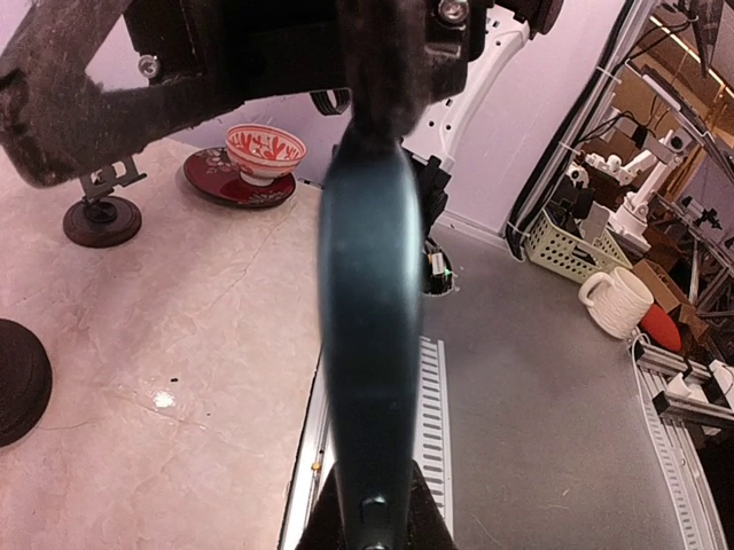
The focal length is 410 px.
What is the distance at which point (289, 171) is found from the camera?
52.3 cm

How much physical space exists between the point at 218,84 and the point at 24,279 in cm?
34.5

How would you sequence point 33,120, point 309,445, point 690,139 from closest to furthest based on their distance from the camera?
point 33,120
point 309,445
point 690,139

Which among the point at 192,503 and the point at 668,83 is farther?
the point at 668,83

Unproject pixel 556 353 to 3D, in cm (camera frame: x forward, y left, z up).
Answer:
(49.9, -25.3, -10.5)

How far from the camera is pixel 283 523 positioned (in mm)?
235

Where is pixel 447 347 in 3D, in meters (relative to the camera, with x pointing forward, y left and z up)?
(0.434, -0.087, -0.079)

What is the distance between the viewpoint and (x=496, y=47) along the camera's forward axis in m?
0.35

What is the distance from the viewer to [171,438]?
251 mm

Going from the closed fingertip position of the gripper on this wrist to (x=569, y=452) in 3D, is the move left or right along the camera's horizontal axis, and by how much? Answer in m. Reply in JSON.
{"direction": "right", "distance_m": 0.213}

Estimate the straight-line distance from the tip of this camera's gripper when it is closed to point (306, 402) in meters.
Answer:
0.24

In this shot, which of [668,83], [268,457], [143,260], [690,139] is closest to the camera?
[268,457]

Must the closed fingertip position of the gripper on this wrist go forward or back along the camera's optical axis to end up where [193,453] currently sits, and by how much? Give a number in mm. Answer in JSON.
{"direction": "forward", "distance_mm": 155}

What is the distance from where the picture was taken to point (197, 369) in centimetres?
30.3

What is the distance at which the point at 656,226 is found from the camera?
328.0 centimetres

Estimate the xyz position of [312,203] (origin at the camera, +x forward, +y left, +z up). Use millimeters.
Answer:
(570, 80, 103)

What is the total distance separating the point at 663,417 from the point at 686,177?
4.19m

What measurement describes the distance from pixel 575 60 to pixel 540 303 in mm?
399

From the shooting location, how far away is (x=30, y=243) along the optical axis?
317 millimetres

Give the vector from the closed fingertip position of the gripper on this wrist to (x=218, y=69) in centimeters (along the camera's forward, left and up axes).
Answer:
(0.1, 4.2, 10.6)

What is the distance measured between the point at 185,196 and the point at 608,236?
0.79m

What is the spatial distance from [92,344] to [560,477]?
0.45 metres

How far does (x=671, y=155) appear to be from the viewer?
0.60m

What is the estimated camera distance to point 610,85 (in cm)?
51.9

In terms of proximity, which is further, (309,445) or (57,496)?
(309,445)

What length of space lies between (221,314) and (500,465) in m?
0.29

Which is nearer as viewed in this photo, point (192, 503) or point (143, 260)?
point (192, 503)
